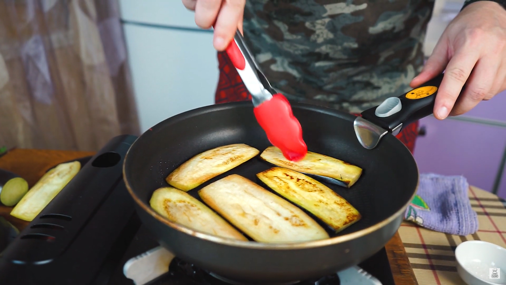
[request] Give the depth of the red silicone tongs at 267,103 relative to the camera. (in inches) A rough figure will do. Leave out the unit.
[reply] 18
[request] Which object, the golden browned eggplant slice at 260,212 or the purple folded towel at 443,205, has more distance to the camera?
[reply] purple folded towel
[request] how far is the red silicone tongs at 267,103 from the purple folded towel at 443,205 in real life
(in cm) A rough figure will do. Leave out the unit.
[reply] 24
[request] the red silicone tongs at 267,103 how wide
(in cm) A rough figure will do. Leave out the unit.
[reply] 3
